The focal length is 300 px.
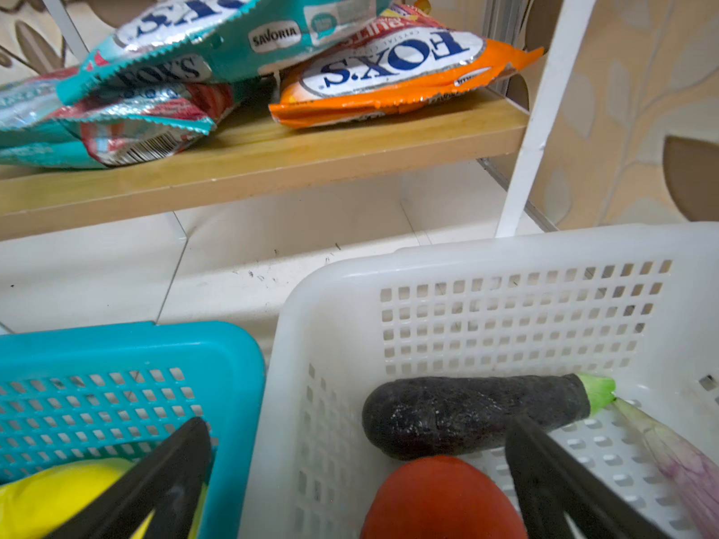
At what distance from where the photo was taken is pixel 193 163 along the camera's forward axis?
14.0cm

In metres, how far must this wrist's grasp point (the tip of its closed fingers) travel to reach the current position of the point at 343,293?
0.080

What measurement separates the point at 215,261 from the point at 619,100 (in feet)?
1.485

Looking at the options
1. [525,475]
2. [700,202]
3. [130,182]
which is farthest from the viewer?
[700,202]

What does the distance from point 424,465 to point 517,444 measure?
0.068 meters

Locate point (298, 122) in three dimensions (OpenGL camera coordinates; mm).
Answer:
(-29, 66, -143)

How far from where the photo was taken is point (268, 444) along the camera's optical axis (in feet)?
0.384

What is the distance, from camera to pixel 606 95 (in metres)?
0.311

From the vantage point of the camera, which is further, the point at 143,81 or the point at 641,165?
the point at 641,165

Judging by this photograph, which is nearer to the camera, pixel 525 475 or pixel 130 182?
pixel 525 475

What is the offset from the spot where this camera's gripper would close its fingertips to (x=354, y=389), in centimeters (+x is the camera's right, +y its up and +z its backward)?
(-0.1, -2.3, -9.8)

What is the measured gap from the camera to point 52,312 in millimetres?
313

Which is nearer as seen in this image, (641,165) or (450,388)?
(450,388)

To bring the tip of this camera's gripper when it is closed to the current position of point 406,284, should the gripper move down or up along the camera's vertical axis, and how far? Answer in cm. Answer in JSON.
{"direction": "up", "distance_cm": 4.1}

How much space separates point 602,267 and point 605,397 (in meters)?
0.087

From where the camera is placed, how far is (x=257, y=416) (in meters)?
0.123

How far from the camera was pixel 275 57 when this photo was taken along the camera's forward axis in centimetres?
13.2

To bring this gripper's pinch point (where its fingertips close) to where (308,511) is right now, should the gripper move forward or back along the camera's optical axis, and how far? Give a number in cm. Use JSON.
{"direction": "forward", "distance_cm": 2.3}

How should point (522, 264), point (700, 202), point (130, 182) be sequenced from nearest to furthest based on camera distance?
point (130, 182), point (522, 264), point (700, 202)

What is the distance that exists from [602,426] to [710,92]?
0.252 meters

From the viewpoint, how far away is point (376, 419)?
0.174m

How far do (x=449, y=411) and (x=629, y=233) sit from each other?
13.3 centimetres

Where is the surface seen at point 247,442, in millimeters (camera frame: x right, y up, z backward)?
(-43, -62, -117)

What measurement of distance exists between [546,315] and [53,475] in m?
0.273

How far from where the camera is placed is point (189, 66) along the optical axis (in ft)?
0.407

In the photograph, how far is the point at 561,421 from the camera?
18.4cm

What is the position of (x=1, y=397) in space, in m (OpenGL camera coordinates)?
(-0.183, -0.061, -0.156)
